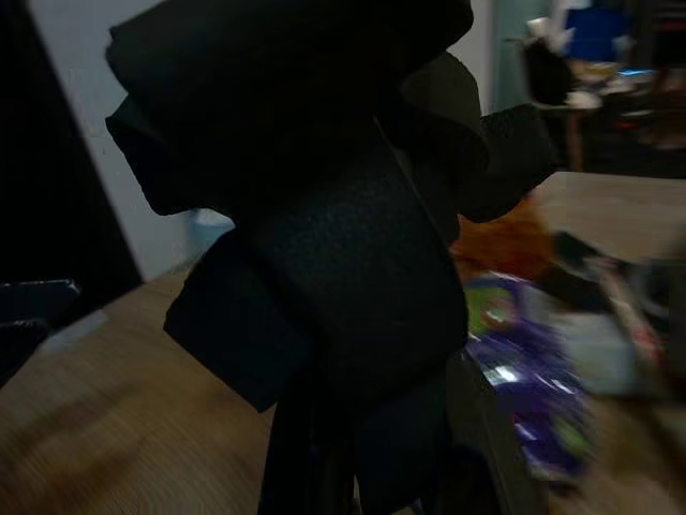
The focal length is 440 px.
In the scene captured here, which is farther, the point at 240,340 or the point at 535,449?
the point at 535,449

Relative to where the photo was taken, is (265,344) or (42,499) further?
(42,499)

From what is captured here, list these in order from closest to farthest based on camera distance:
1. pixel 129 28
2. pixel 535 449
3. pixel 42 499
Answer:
pixel 129 28 < pixel 535 449 < pixel 42 499

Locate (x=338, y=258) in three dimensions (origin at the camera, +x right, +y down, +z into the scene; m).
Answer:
(-0.001, 0.001, 0.060)

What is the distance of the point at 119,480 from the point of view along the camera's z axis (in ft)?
0.779

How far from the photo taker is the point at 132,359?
1.081 feet

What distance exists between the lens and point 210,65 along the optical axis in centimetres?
5.6

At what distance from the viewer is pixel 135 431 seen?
0.267 metres

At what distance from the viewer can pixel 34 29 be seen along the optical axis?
0.595 metres

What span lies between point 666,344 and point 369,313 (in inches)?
9.06

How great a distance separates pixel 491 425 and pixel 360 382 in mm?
21

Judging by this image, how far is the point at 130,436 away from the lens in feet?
0.866

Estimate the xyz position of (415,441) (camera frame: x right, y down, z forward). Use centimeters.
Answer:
(1.1, 2.9, 6.6)

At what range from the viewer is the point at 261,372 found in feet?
0.225

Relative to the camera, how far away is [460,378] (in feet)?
0.225

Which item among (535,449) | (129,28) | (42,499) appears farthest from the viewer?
(42,499)

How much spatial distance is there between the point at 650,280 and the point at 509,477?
256 millimetres

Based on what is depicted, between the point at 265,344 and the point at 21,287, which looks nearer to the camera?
the point at 265,344

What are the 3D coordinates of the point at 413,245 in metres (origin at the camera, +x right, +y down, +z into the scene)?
(0.010, 0.000, 0.060)

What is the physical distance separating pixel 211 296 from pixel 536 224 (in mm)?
258

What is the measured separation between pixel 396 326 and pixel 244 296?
0.076 ft

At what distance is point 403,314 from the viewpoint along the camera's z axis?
2.42 inches

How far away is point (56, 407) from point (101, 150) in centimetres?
51.0
